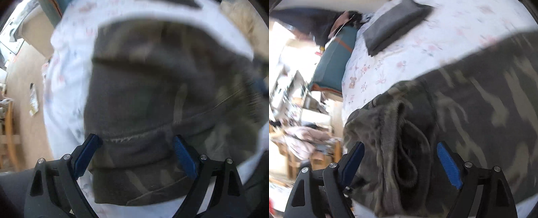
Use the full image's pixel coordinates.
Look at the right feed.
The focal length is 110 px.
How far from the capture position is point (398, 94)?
8.40 inches

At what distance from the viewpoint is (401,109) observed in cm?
15.7

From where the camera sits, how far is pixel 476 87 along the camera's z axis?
0.139 m

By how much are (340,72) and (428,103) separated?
53.5 cm

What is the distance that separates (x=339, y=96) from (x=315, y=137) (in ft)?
3.429

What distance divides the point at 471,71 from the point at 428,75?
0.081 meters

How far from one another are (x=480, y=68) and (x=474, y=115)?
7.9 centimetres

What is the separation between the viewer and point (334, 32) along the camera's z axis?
647 mm

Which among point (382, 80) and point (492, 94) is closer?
point (492, 94)

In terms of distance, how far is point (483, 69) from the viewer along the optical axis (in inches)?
5.32

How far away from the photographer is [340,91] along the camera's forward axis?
0.478 meters

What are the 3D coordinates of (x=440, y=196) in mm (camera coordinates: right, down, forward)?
(57, 132, 122)

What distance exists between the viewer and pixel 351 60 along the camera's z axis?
0.544 meters

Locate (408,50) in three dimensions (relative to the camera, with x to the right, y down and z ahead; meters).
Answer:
(0.015, -0.170, 0.284)

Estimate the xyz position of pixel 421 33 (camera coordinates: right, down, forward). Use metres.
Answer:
(0.053, -0.225, 0.267)

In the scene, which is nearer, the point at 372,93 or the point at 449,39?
the point at 449,39

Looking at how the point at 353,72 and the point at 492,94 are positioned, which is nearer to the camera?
the point at 492,94

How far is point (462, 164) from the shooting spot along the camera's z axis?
0.070 metres

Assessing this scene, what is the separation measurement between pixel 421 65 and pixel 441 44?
72mm

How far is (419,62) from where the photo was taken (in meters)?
0.246

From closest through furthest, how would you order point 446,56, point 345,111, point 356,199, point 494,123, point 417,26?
1. point 494,123
2. point 356,199
3. point 446,56
4. point 417,26
5. point 345,111

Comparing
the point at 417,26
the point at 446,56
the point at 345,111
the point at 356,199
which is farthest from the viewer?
the point at 345,111

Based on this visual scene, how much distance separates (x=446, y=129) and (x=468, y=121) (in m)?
0.036
